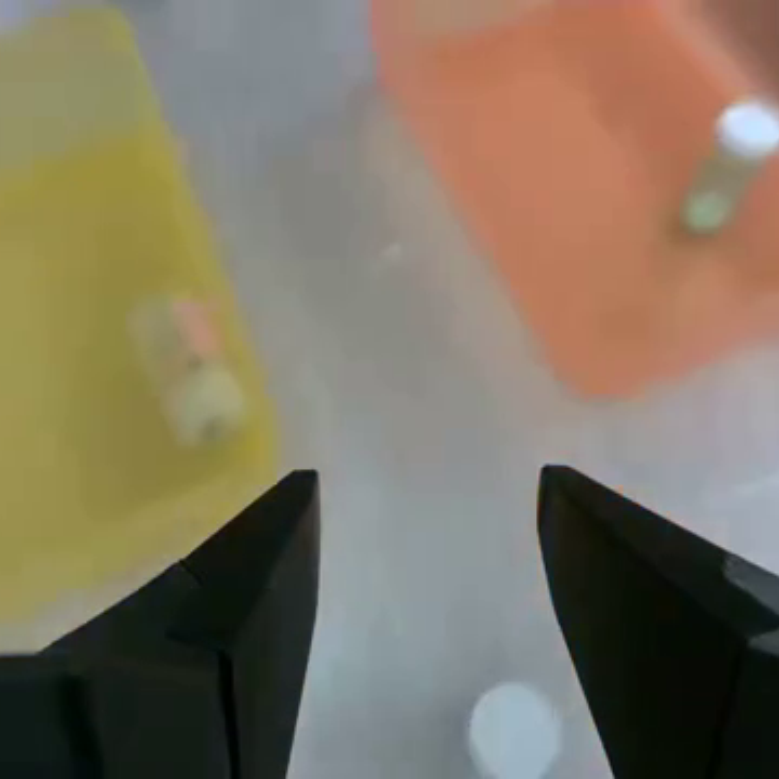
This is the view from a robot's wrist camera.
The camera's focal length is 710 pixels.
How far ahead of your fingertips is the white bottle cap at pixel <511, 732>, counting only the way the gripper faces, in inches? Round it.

2 inches or so.

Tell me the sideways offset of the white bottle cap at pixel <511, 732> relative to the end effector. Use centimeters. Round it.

Roughly 3 centimeters right.

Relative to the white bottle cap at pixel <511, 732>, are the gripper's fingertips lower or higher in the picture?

The gripper's fingertips are higher in the picture.

